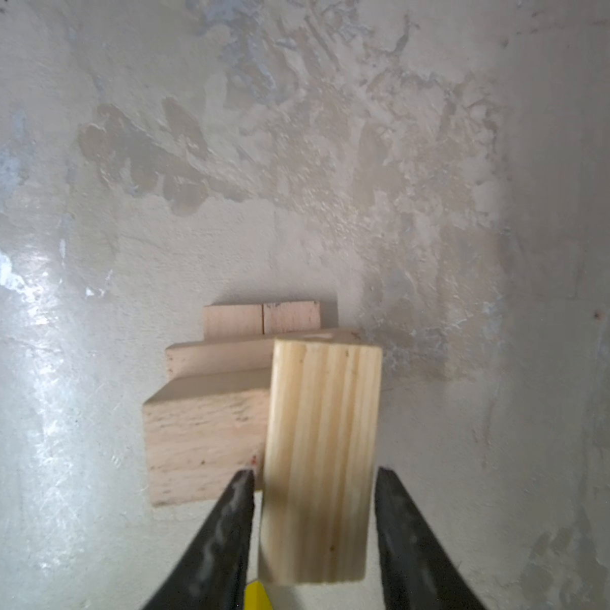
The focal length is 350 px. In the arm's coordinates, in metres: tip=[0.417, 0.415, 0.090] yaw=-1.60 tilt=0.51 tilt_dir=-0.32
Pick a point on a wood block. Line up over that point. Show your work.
Wood block: pixel (326, 386)
Going straight down, the gripper lands at: (311, 496)
Error right in the image ≈ 0.002 m
Error up in the image ≈ 0.030 m
Image right, in the arm's axes = (cos(yaw), sin(yaw)) = (cos(-1.60), sin(-1.60)) = (-0.029, -1.000)
Image up, in the arm's axes = (-sin(yaw), cos(yaw)) = (1.000, -0.029)
Move = error right · image right + error up · image up = 0.002 · (-0.029, -1.000) + 0.030 · (1.000, -0.029) = (0.030, -0.003) m
New position = tip + move = (0.417, 0.415) + (0.030, -0.003) = (0.447, 0.412) m
Length of the move = √(0.030² + (-0.003)²) = 0.030 m
Lined up already (within 0.02 m)? 0.030 ≥ 0.02, so no
